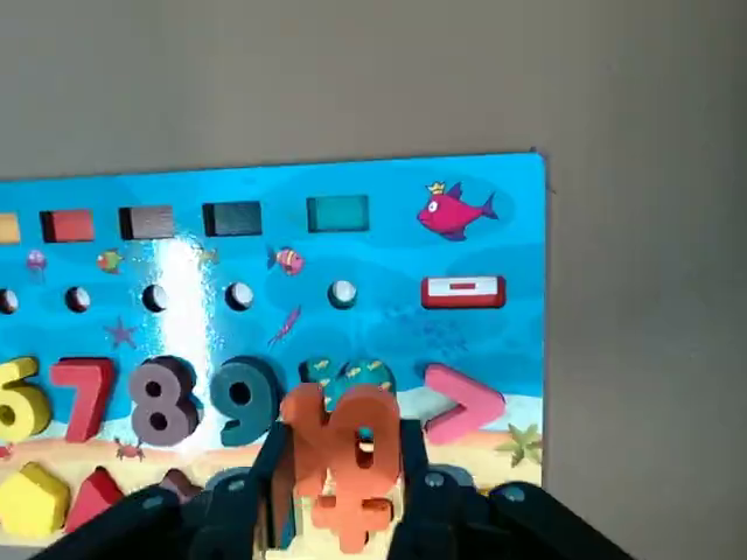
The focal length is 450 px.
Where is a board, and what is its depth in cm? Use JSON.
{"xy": [172, 300], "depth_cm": 19.7}
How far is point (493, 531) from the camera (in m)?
0.097
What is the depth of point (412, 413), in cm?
19.0
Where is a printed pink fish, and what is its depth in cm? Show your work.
Position in the image: (286, 257)
Opposite edges: (267, 261), (304, 261)
Apparent size = 304 - 267 = 37 px
True size ≈ 1.5 cm
Depth = focal length × true size / apparent size = 450 × 1.5 / 37 = 18.2 cm
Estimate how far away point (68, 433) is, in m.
0.206
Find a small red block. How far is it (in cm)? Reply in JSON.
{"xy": [99, 492], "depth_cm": 21.1}
